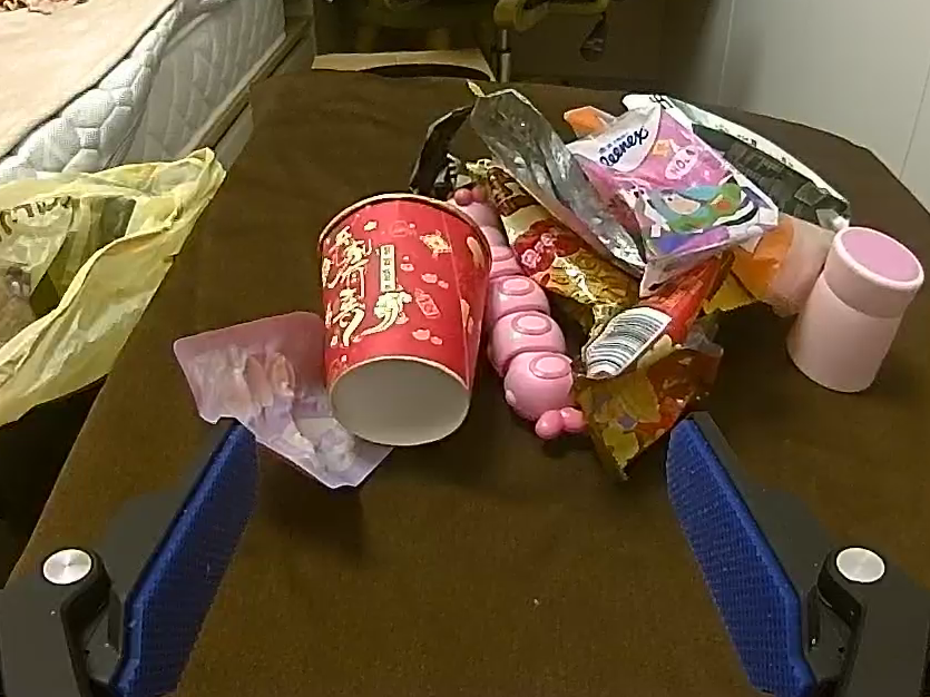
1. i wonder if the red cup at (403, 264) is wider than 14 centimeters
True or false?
false
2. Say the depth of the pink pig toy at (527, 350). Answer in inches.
10.9 inches
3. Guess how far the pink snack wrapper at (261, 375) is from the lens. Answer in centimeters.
23.4 centimeters
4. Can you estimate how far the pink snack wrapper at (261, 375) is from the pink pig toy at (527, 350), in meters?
0.106 meters
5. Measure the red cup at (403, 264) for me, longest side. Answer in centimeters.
10.0 centimeters
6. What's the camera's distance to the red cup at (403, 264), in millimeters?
253 millimeters
